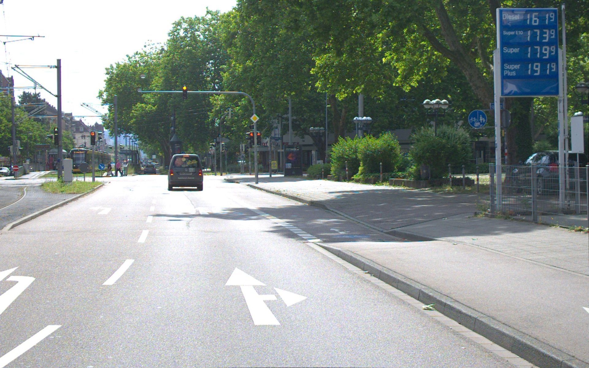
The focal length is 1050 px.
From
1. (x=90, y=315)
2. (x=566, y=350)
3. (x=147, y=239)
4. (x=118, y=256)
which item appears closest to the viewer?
(x=566, y=350)

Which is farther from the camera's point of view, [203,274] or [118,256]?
[118,256]

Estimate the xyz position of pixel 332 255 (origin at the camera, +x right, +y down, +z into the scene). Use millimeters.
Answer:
(625, 1169, 16386)

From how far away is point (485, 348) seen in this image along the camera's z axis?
8533mm

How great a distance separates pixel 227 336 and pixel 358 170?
1896 inches

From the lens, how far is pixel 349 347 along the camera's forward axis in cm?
847

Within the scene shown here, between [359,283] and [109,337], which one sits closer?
[109,337]

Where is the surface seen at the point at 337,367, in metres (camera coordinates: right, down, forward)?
(0.33, 1.37, 7.72)

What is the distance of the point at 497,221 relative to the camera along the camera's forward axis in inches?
784

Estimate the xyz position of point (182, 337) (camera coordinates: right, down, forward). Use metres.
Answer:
(-0.93, 1.32, 8.85)

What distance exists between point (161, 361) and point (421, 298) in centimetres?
428

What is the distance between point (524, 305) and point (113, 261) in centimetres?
695

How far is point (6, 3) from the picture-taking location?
37458 millimetres

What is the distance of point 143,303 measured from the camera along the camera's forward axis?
35.3 feet

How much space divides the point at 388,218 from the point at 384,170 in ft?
91.3

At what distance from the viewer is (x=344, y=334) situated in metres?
9.22

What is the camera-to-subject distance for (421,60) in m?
50.4

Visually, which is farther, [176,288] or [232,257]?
[232,257]

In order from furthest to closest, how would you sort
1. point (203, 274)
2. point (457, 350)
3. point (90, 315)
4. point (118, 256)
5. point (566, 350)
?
1. point (118, 256)
2. point (203, 274)
3. point (90, 315)
4. point (457, 350)
5. point (566, 350)

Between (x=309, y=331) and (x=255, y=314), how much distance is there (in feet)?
3.62

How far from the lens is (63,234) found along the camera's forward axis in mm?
19947

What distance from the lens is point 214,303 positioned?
11.1 m

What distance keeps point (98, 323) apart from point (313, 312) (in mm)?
2172
